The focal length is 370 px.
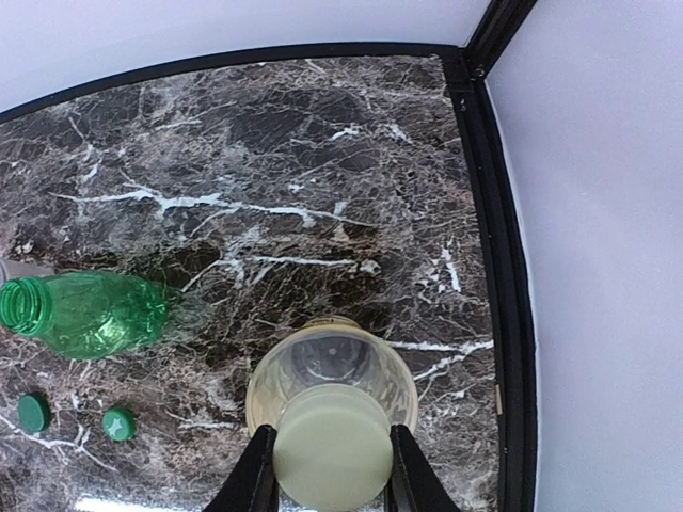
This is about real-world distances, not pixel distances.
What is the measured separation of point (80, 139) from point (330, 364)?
1.202 feet

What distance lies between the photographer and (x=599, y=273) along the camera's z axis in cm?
24.6

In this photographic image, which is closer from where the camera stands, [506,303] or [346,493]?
[346,493]

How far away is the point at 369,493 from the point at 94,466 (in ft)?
1.083

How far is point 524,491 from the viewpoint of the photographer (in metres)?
0.287

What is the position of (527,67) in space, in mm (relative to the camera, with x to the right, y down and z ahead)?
(202, -195, 305)

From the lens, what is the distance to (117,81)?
327 mm

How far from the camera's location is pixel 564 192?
284 millimetres

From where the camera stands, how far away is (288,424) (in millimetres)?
79

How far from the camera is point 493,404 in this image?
0.944ft

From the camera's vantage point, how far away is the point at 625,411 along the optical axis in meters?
0.207

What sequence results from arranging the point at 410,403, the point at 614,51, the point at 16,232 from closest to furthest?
the point at 410,403
the point at 614,51
the point at 16,232

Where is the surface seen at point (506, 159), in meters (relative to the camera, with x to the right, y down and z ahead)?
(0.193, -0.108, 0.363)

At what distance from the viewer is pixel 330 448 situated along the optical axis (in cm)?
7.8

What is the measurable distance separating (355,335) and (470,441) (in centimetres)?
24.0

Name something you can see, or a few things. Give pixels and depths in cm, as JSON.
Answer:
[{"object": "yellow bottle", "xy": [332, 368], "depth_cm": 11.3}, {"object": "pale yellow cap", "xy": [328, 442], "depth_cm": 7.8}]

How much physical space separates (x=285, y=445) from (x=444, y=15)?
0.415m

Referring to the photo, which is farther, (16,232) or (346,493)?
(16,232)
